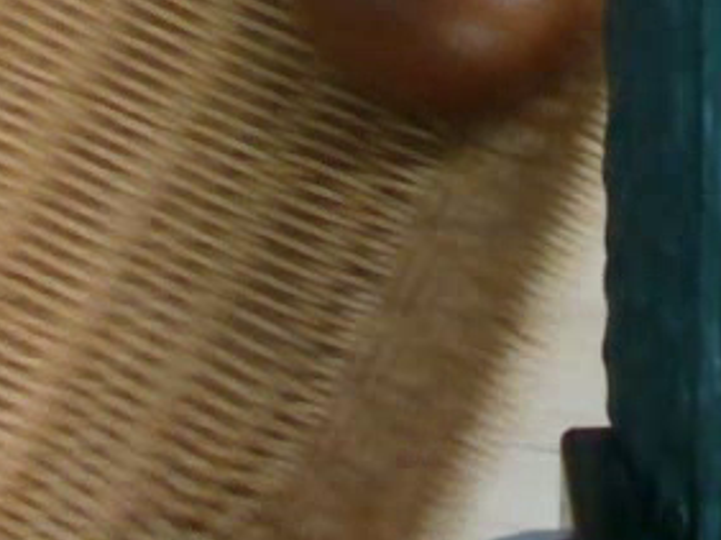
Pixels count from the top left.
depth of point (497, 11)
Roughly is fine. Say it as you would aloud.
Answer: Three hundred forty millimetres
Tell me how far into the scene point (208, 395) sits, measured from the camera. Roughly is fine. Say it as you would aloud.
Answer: Three hundred ninety-five millimetres
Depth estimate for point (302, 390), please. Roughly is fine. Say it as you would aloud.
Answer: Three hundred ninety-two millimetres
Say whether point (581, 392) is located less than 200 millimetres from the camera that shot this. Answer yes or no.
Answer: No
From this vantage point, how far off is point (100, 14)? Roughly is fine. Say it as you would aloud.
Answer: Four hundred eleven millimetres
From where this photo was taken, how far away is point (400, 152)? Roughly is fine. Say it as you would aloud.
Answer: Three hundred ninety-six millimetres
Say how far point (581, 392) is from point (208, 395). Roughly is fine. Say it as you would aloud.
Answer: Ninety-four millimetres
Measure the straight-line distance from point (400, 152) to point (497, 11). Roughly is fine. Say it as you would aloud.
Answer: Sixty-six millimetres
